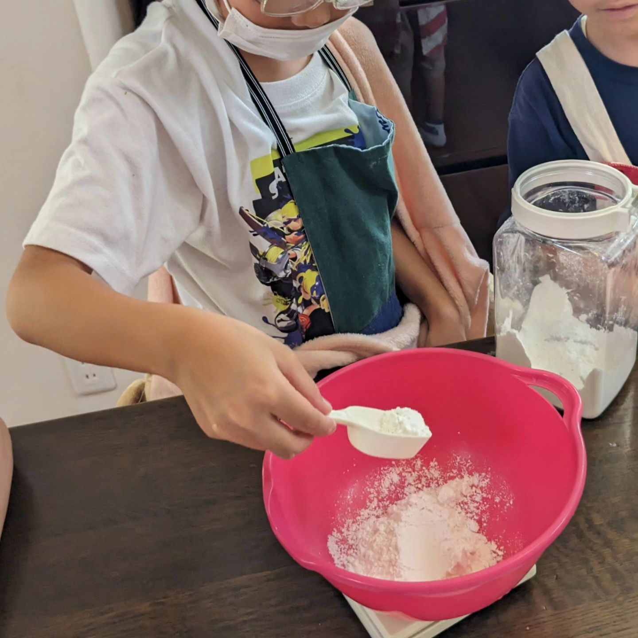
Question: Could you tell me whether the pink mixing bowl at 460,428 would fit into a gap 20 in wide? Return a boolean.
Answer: true

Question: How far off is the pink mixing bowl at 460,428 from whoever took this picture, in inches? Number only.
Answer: 31.8

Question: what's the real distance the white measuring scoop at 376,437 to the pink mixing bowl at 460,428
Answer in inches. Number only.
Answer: 4.3

